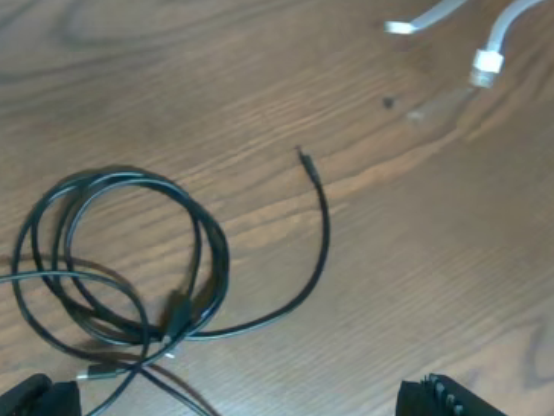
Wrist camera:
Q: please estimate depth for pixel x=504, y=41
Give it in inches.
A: 21.1 inches
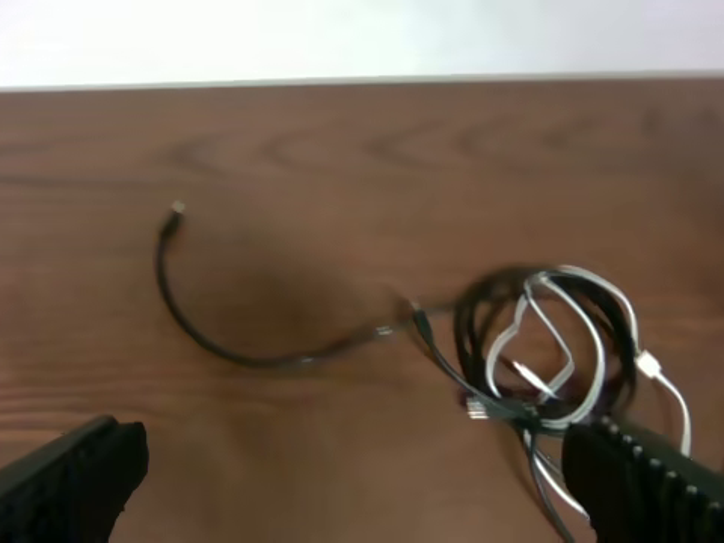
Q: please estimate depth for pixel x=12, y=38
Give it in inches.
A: 17.2 inches
